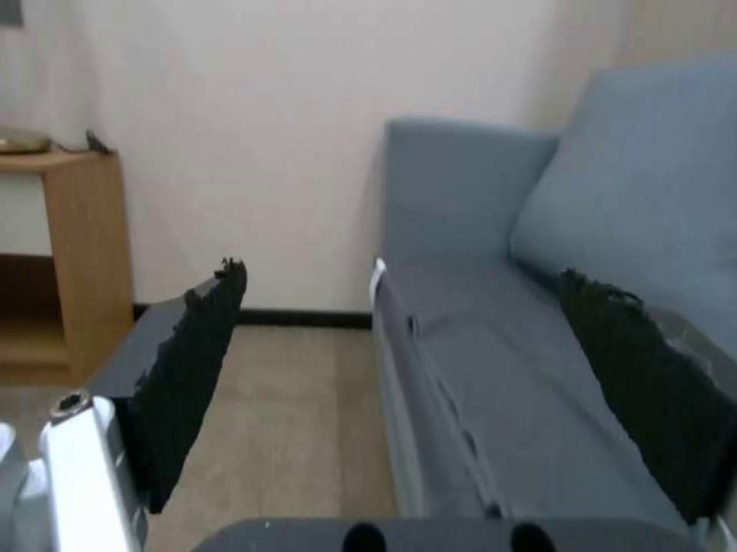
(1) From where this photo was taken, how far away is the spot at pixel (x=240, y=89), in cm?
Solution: 115.0 cm, roughly.
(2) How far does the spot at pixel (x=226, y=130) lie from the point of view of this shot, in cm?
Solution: Around 117.3 cm.
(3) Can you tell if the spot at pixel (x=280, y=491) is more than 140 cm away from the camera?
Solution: no
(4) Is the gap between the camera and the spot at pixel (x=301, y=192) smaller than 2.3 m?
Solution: yes
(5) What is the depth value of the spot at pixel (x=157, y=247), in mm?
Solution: That's 1230 mm.
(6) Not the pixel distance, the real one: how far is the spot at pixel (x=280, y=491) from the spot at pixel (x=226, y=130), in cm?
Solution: roughly 83.3 cm
